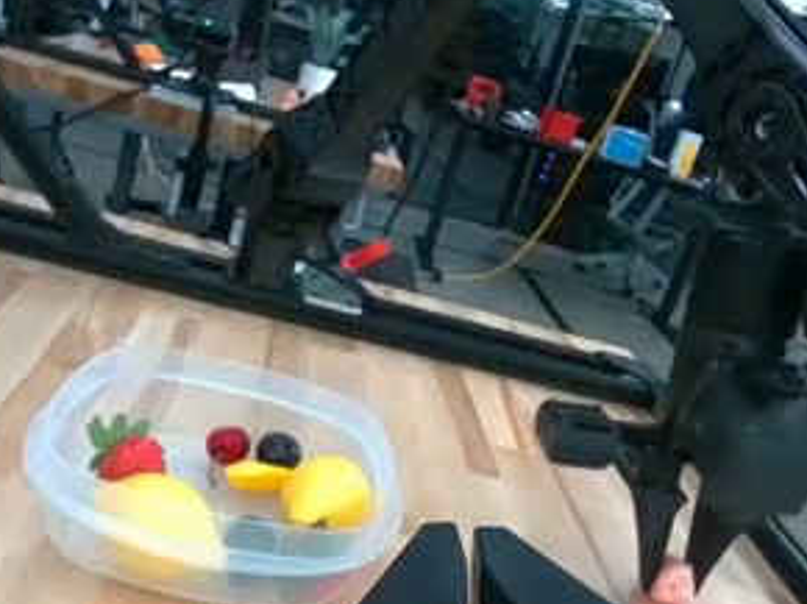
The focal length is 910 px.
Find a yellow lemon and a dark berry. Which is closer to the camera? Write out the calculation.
Yellow lemon: at (168, 546), depth: about 37.3 cm
Dark berry: at (279, 452), depth: about 48.5 cm
Depths: 37.3 < 48.5
Closer: yellow lemon
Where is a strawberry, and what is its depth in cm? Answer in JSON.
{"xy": [132, 455], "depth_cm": 41.9}
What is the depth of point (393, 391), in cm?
69.7
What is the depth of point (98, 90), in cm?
159.7
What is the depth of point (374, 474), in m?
0.469
